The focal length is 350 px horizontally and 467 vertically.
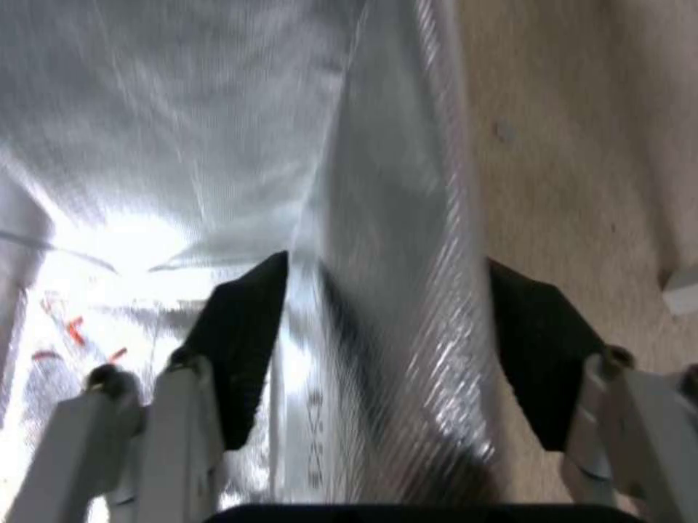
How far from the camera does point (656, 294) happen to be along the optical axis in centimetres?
45.2

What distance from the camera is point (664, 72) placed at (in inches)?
24.26

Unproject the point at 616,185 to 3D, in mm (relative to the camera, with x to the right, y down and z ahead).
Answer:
(380, -85, 496)

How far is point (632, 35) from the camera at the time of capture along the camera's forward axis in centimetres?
61.9

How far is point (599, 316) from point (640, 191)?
205mm

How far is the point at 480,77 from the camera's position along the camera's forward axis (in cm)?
48.0

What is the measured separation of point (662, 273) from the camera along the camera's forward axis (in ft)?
1.535

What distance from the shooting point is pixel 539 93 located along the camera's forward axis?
1.663 feet

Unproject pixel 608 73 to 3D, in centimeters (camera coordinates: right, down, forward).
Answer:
(42.2, -23.5, 56.9)

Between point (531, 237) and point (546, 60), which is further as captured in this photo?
point (546, 60)

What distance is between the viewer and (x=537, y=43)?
53.7 centimetres

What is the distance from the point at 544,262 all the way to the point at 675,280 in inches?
7.79

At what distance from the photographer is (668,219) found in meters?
0.508

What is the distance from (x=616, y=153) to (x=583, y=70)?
0.116 metres

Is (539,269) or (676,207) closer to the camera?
(539,269)

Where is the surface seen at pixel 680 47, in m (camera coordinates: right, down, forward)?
(0.619, -0.306, 0.653)

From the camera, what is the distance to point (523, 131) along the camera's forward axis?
47.4cm

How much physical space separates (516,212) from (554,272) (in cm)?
6.8

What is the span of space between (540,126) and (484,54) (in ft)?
0.358

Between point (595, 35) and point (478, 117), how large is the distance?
1.035 ft
